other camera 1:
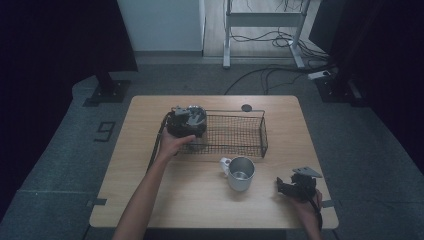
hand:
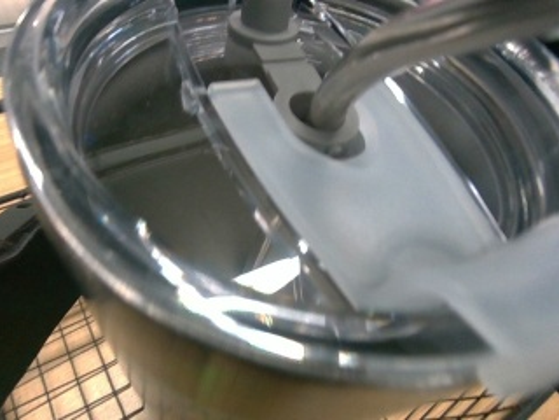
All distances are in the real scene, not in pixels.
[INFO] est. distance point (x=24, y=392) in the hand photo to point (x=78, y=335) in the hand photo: 31mm
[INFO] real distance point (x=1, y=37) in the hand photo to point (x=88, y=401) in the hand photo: 1573mm
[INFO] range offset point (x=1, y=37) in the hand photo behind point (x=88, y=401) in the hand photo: 1085mm
